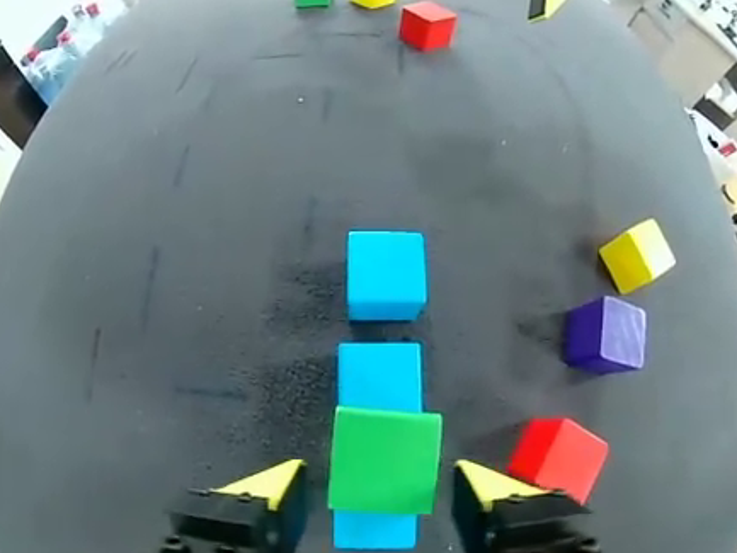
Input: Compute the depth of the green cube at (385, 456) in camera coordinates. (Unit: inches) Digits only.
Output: 3.5
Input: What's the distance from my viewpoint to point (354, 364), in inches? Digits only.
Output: 4.9
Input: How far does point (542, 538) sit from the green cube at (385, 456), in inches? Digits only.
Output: 1.9
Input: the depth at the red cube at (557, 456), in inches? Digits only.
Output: 4.5
